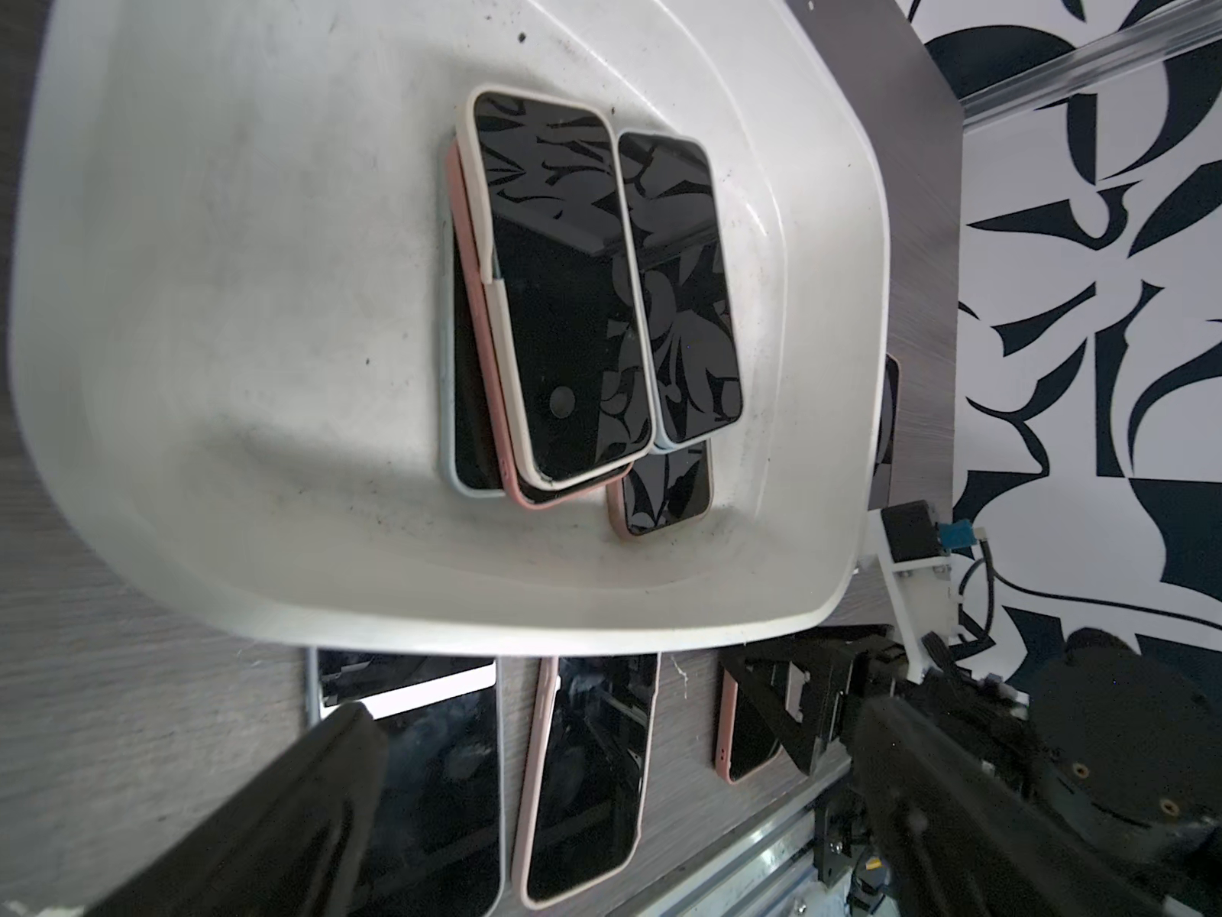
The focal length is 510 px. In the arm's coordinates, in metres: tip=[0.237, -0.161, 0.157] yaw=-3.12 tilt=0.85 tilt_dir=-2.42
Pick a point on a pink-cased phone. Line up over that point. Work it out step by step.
Pink-cased phone: pixel (451, 157)
Spot straight below the gripper: (459, 647)
Error right in the picture ~ 0.025 m
Error up in the picture ~ 0.166 m
Picture right, in the arm's axes = (cos(yaw), sin(yaw)) = (cos(-3.12), sin(-3.12)) = (-1.000, -0.022)
Picture up, in the arm's axes = (-sin(yaw), cos(yaw)) = (0.022, -1.000)
Move = error right * picture right + error up * picture up = 0.025 * (-1.000, -0.022) + 0.166 * (0.022, -1.000) = (-0.021, -0.167) m
Target = tip + move = (0.237, -0.161) + (-0.021, -0.167) = (0.216, -0.328) m
Length of the move = sqrt((-0.021)**2 + (-0.167)**2) = 0.168 m
Lined up already (within 0.02 m)? 0.168 >= 0.02, so no
